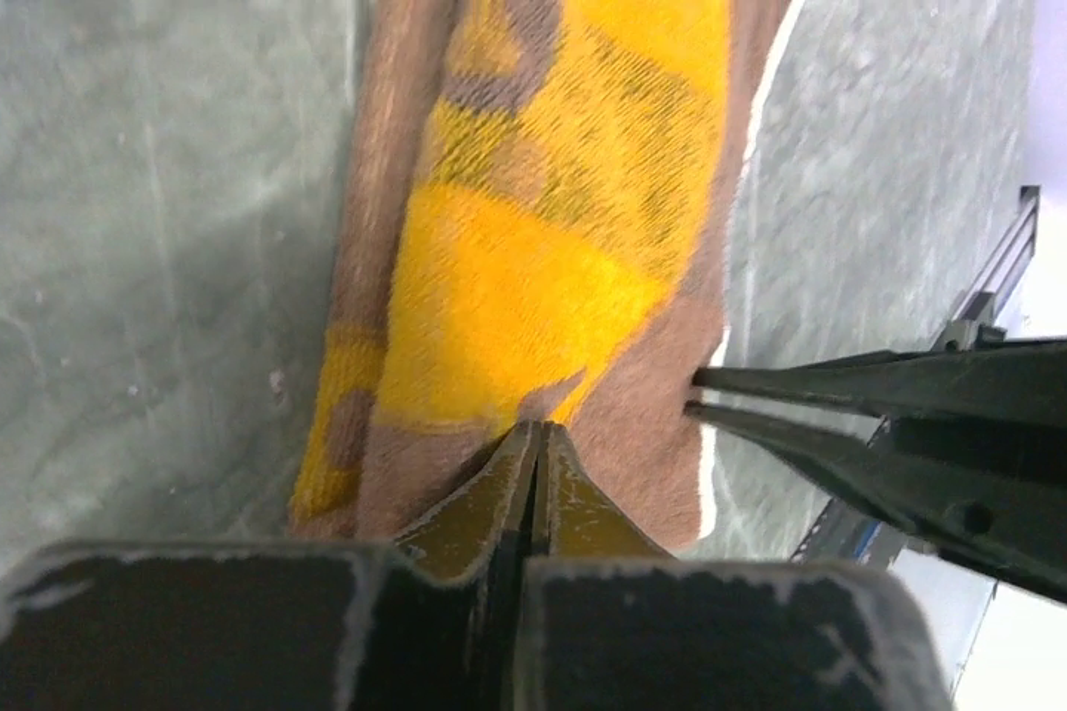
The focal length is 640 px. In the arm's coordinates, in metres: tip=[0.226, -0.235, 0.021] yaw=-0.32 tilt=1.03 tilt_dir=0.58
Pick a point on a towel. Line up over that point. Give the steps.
Towel: pixel (554, 110)
Where the gripper would land: (497, 421)
Error right in the image ≈ -0.007 m, ignoring height (the point only appears right of the landing spot because of the viewpoint)
Error up in the image ≈ 0.069 m
Image right, in the arm's axes = (cos(yaw), sin(yaw)) = (cos(-0.32), sin(-0.32)) = (0.949, -0.315)
Image up, in the arm's axes = (-sin(yaw), cos(yaw)) = (0.315, 0.949)
Move = error right · image right + error up · image up = -0.007 · (0.949, -0.315) + 0.069 · (0.315, 0.949) = (0.015, 0.068) m
New position = tip + move = (0.226, -0.235) + (0.015, 0.068) = (0.241, -0.167) m
Length of the move = √(0.015² + 0.068²) = 0.070 m
Lined up to begin with (within 0.02 m)? 0.070 ≥ 0.02, so no
